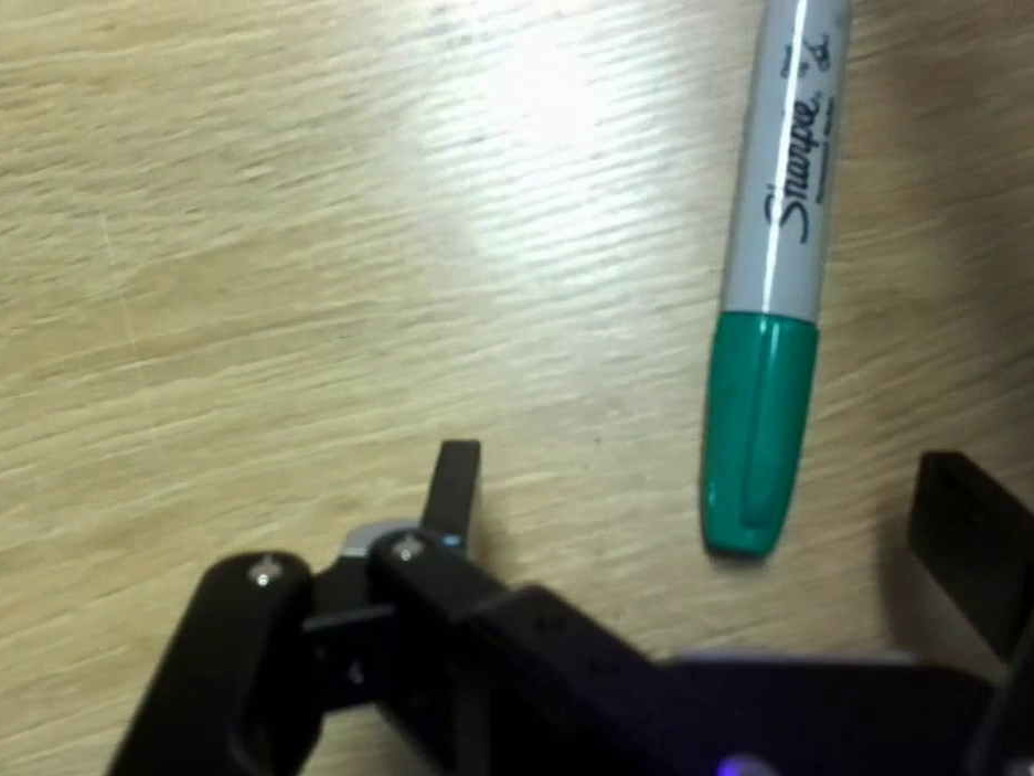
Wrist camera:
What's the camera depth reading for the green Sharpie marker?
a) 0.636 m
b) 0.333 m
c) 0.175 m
c) 0.175 m
